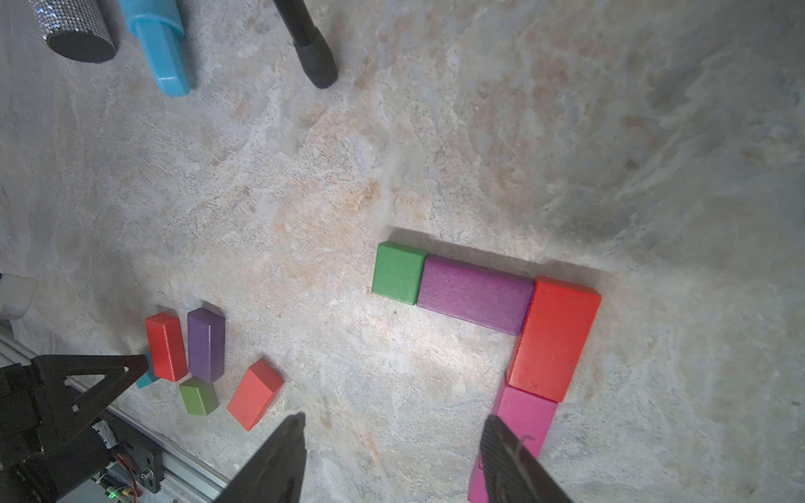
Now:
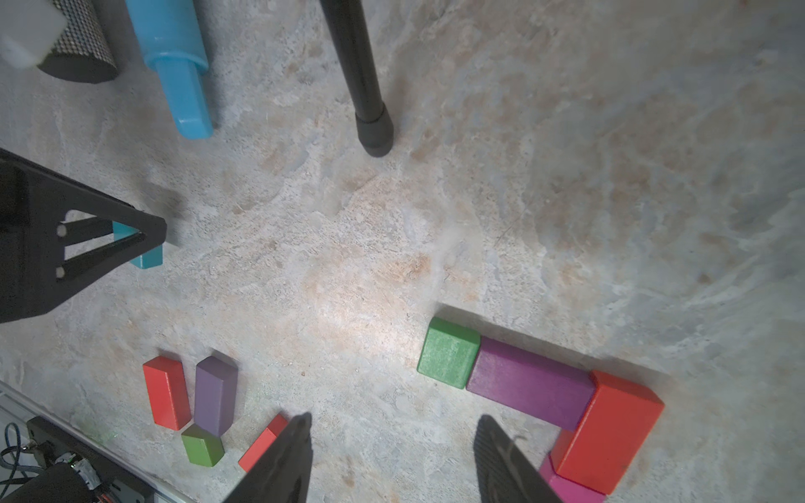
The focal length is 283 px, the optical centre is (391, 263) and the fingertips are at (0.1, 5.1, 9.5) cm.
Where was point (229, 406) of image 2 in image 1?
[218, 354]
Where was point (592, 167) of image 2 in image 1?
[513, 68]
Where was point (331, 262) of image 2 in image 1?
[295, 199]
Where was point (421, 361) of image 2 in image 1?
[375, 283]
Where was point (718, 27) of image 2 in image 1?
out of view
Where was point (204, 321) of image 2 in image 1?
[195, 274]
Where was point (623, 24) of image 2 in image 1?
out of view
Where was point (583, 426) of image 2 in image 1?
[528, 329]
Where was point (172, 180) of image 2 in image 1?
[162, 143]
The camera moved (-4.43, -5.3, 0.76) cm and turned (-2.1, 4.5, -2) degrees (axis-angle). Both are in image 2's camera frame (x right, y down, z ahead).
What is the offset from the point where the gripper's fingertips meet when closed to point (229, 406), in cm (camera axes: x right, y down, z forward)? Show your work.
Same point in image 1: (218, 354)
Lens distortion: small
Corrected for the turn = (218, 354) rotated by (2.1, -4.5, 2) degrees = (185, 341)
Parallax in y = 341 − 406 = -65 px
Pixels from centre = 341 − 263 = 78 px
Depth = (focal length × move down − pixels from centre × move ahead) ÷ parallax = (283 × (-5.3) − 78 × 0.76) ÷ (-65) = (-1499.9 − 59.28) ÷ (-65) = -1559.18 ÷ (-65) = 24.0 cm
Right of the camera ≈ -13.8 cm
Down from the camera ≈ 11.3 cm
Offset = (right, down, depth) − fingertips = (-13.8, 11.3, 24.0) − (0.1, 5.1, 9.5) = (-13.9, 6.2, 14.5) cm
Between the fingers? no
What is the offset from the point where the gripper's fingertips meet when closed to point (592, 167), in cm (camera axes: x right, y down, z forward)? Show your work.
Same point in image 1: (513, 68)
Lens distortion: small
Corrected for the turn = (513, 68) rotated by (2.1, -4.5, 2) degrees = (497, 63)
Parallax in y = 63 − 167 = -104 px
Pixels from centre = 63 − 263 = -200 px
Depth = (focal length × move down − pixels from centre × move ahead) ÷ parallax = (283 × (-5.3) − (-200) × 0.76) ÷ (-104) = (-1499.9 − (-152)) ÷ (-104) = -1347.9 ÷ (-104) = 13.0 cm
Right of the camera ≈ 9.3 cm
Down from the camera ≈ -4.1 cm
Offset = (right, down, depth) − fingertips = (9.3, -4.1, 13.0) − (0.1, 5.1, 9.5) = (9.2, -9.2, 3.5) cm
Between the fingers? no
